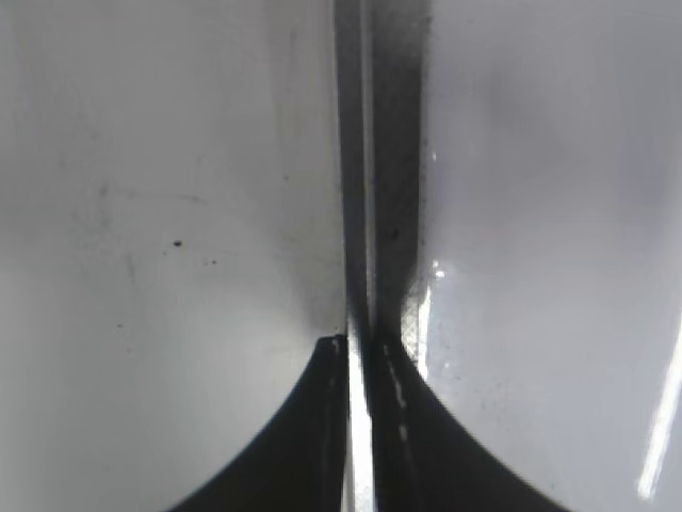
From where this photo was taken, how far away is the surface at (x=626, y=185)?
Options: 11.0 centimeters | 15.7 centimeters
11.0 centimeters

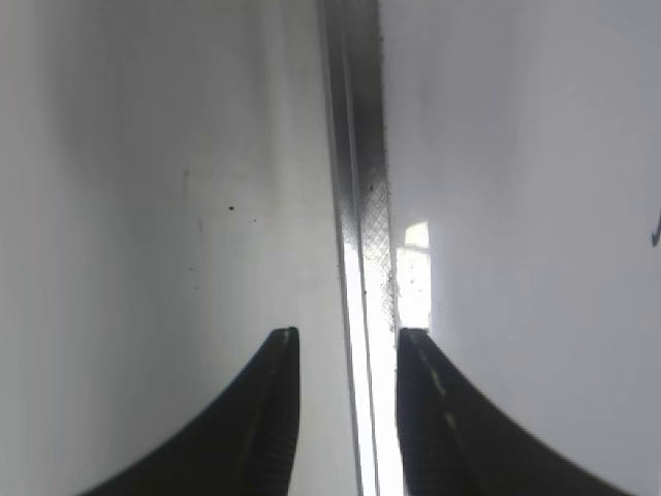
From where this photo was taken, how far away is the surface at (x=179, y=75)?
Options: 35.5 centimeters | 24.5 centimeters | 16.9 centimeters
16.9 centimeters

